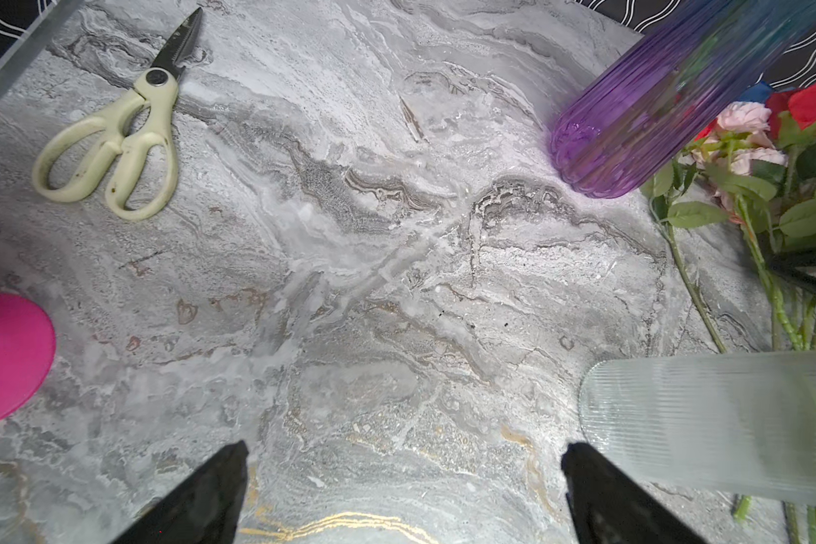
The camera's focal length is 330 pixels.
How much reach is still needed along the approach axis to get level with the purple-blue vase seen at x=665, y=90? Measure in centimeters. Answer in JSON.
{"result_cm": 22.6}
The purple-blue vase, relative to the gripper: left side or right side? Answer in JSON.
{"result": "right"}
